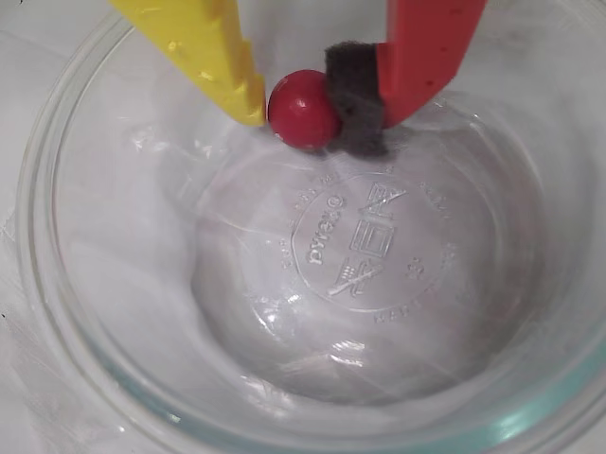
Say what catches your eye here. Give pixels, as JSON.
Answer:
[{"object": "clear glass dish", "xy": [85, 312]}]

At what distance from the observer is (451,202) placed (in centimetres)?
9.4

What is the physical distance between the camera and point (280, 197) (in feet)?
0.322

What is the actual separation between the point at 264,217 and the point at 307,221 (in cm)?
1.8

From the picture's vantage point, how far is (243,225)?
0.100 m

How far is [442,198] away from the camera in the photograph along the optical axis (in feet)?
0.309

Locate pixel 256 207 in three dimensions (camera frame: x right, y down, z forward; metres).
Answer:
(-0.017, -0.008, 0.099)

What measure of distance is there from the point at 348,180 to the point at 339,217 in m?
0.016

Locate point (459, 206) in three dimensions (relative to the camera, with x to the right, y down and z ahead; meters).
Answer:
(0.066, -0.008, 0.094)

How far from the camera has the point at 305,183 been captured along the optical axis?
97mm

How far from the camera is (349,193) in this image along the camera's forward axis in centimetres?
9.4

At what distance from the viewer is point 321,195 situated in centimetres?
9.6

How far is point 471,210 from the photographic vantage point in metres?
0.094
